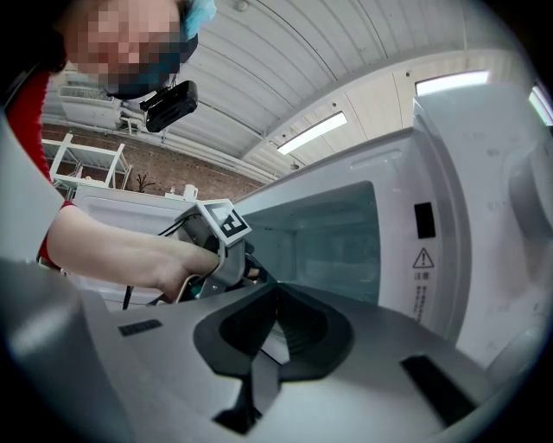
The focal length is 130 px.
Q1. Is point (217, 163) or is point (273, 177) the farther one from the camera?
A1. point (273, 177)

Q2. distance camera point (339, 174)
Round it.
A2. roughly 10 cm

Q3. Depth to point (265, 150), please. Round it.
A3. roughly 241 cm

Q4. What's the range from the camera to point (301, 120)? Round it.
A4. roughly 170 cm

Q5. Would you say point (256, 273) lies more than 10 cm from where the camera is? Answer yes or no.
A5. yes

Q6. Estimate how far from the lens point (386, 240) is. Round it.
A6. roughly 7 cm

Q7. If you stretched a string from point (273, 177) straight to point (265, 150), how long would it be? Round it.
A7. roughly 65 cm

